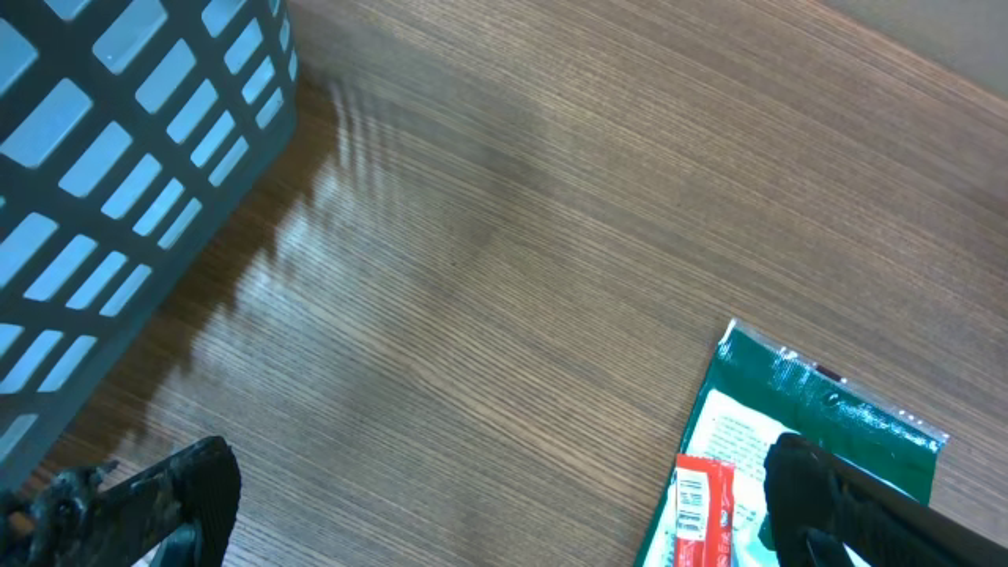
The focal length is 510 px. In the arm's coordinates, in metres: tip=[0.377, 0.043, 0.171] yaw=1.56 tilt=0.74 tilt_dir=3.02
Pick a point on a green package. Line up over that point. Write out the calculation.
Green package: pixel (772, 394)
Going straight down, the gripper lands at: (466, 443)
Offset right in the picture ≈ 0.175 m
Offset up in the picture ≈ 0.028 m
Picture right, in the arm's axes = (cos(yaw), sin(yaw)) = (cos(1.56), sin(1.56)) = (0.011, 1.000)
Picture up, in the arm's axes = (-sin(yaw), cos(yaw)) = (-1.000, 0.011)
Move = offset right * picture right + offset up * picture up = 0.175 * (0.011, 1.000) + 0.028 * (-1.000, 0.011) = (-0.026, 0.175) m
Target = tip + move = (0.377, 0.043) + (-0.026, 0.175) = (0.351, 0.218) m
Distance to move = sqrt((-0.026)^2 + 0.175^2) = 0.177 m
Lined up already (within 0.02 m)? 0.177 >= 0.02, so no
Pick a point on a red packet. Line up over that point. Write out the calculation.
Red packet: pixel (704, 474)
Going straight down, the gripper lands at: (466, 443)
Offset right in the picture ≈ 0.129 m
Offset up in the picture ≈ -0.016 m
Picture right, in the arm's axes = (cos(yaw), sin(yaw)) = (cos(1.56), sin(1.56)) = (0.011, 1.000)
Picture up, in the arm's axes = (-sin(yaw), cos(yaw)) = (-1.000, 0.011)
Move = offset right * picture right + offset up * picture up = 0.129 * (0.011, 1.000) + (-0.016) * (-1.000, 0.011) = (0.017, 0.129) m
Target = tip + move = (0.377, 0.043) + (0.017, 0.129) = (0.394, 0.172) m
Distance to move = sqrt(0.017^2 + 0.129^2) = 0.130 m
Lined up already (within 0.02 m)? 0.130 >= 0.02, so no
